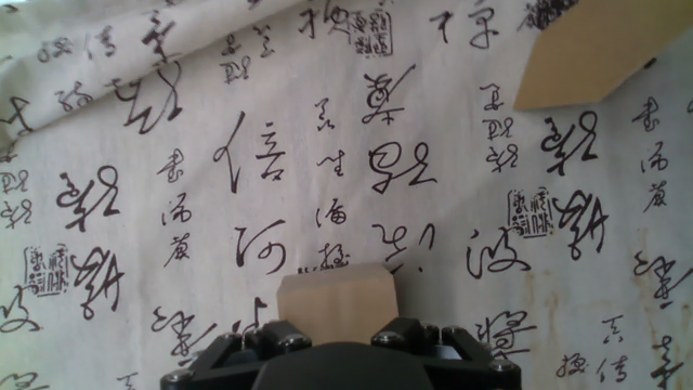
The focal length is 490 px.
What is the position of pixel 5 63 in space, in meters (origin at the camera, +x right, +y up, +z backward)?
(-0.198, 0.073, -0.282)

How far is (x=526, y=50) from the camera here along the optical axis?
1.034 feet

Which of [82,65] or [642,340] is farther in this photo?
[642,340]

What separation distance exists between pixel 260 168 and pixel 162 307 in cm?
10.5

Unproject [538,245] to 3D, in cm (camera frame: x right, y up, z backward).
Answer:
(12.0, -3.5, -31.0)

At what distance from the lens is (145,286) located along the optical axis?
0.304 meters

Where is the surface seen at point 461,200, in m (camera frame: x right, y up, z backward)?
(0.071, -0.007, -0.310)

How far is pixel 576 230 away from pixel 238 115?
0.742 ft

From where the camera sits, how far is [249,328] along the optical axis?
0.304 metres

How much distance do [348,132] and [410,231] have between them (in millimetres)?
74

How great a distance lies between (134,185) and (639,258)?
32.1 cm

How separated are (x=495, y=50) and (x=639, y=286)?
0.175m

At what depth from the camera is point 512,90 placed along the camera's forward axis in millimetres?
314

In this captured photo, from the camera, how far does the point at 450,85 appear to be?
314 mm

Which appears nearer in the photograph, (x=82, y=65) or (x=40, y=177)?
(x=82, y=65)

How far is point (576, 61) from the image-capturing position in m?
0.277

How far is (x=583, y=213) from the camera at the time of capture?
0.312 m

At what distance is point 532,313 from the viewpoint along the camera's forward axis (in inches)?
12.15

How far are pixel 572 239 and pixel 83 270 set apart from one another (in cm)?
30.6

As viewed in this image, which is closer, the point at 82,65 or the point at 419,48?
the point at 82,65

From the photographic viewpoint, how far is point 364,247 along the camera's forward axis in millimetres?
307
